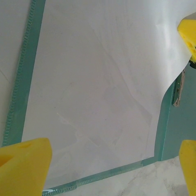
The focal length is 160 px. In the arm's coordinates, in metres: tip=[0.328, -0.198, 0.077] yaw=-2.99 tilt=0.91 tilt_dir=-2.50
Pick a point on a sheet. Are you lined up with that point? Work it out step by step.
Sheet: pixel (102, 77)
Going straight down, the gripper lands at: (60, 124)
Gap right in the image ≈ 0.050 m
Gap up in the image ≈ 0.040 m
Image right, in the arm's axes = (cos(yaw), sin(yaw)) = (cos(-2.99), sin(-2.99)) = (-0.989, -0.151)
Image up, in the arm's axes = (-sin(yaw), cos(yaw)) = (0.151, -0.989)
Move = gap right × image right + gap up × image up = 0.050 × (-0.989, -0.151) + 0.040 × (0.151, -0.989) = (-0.043, -0.047) m
Target = tip + move = (0.328, -0.198) + (-0.043, -0.047) = (0.285, -0.245) m
Distance to move = √((-0.043)² + (-0.047)²) = 0.064 m
Lined up (within 0.02 m)? 0.064 ≥ 0.02, so no
